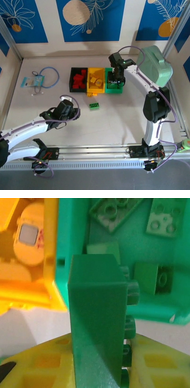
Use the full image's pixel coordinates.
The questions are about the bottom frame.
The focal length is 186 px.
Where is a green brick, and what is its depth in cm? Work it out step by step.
Location: (94, 318)
Endpoints: (70, 321), (125, 321)
Size in pixels = 125 − 70 = 55 px
Actual size ≈ 1.9 cm
Depth = focal length × actual size / size in pixels = 186 × 1.9 / 55 = 6.4 cm
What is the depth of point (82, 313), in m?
0.06
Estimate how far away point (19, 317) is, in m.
0.24
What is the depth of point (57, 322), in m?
0.23
